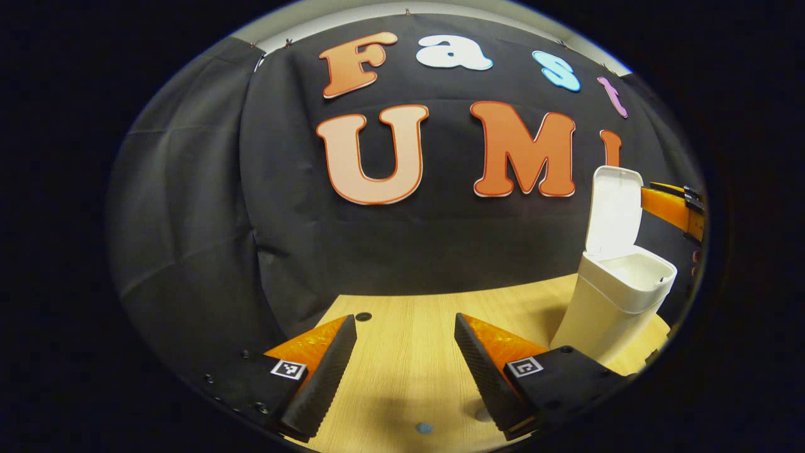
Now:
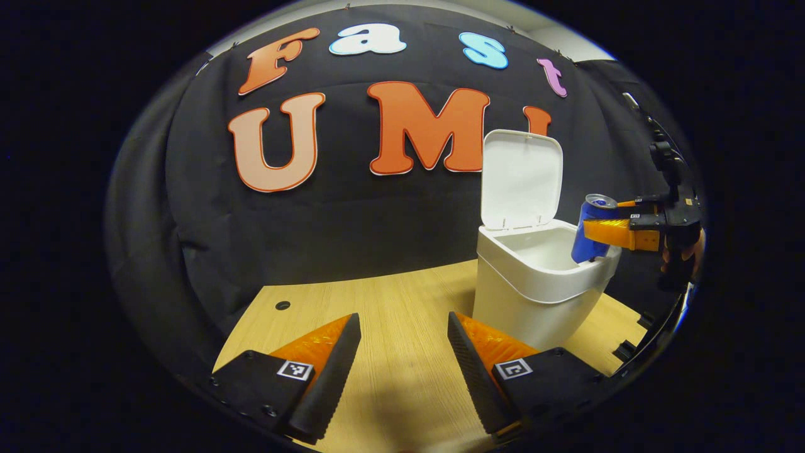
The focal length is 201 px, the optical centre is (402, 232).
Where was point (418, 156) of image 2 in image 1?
[517, 179]
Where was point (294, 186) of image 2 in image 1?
[395, 201]
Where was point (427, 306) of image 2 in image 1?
[511, 322]
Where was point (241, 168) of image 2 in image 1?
[334, 176]
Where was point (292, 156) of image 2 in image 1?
[394, 169]
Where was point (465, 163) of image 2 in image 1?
[557, 188]
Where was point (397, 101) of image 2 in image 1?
[498, 122]
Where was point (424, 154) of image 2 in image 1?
[523, 177]
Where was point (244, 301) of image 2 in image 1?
[316, 307]
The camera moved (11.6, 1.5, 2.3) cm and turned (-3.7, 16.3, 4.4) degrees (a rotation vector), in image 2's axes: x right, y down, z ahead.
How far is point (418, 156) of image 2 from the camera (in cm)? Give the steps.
Match in image 1: (517, 179)
Lens distortion: too large to triangulate
Estimated depth ≈ 51.0 cm
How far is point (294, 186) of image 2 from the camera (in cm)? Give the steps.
Match in image 1: (395, 201)
Lens distortion: too large to triangulate
Estimated depth ≈ 47.3 cm
